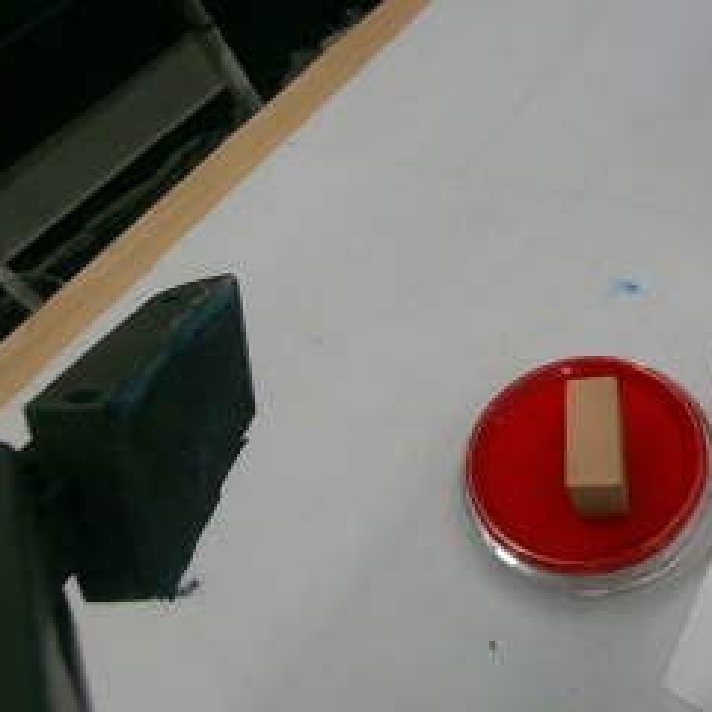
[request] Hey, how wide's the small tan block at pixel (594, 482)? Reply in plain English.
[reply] The estimated width of the small tan block at pixel (594, 482) is 15 mm.
